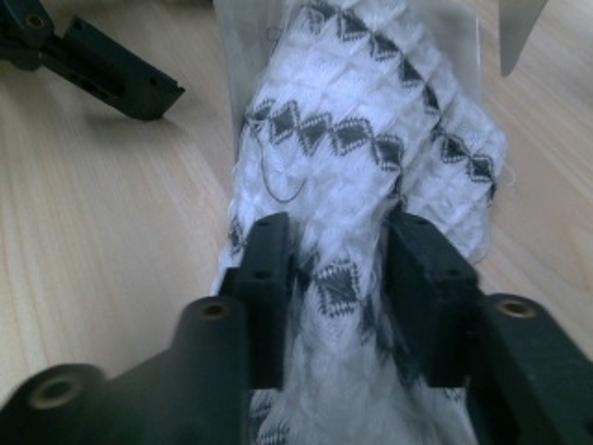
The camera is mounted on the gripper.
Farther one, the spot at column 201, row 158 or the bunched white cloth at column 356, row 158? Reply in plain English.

The spot at column 201, row 158, I'd say.

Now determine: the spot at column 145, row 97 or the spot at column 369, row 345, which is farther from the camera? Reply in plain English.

That would be the spot at column 145, row 97.

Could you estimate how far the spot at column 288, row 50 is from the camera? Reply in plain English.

Maybe 10.5 centimetres.

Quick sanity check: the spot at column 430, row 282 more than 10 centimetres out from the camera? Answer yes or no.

No

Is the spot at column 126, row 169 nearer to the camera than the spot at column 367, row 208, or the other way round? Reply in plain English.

The spot at column 367, row 208 is closer to the camera.

